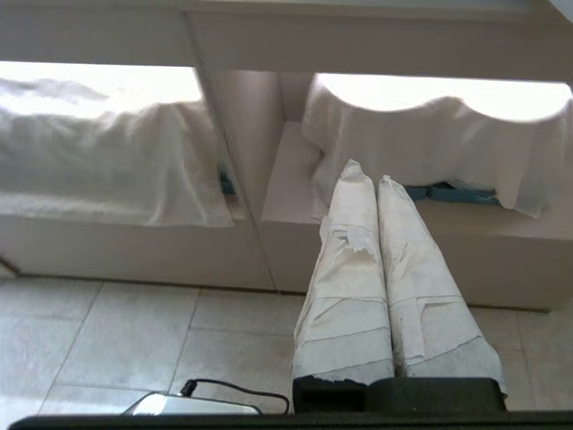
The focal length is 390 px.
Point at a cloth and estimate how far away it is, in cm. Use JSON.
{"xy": [481, 133], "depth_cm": 74.6}
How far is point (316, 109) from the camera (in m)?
0.830
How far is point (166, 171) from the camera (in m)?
0.853
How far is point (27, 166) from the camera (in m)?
0.906
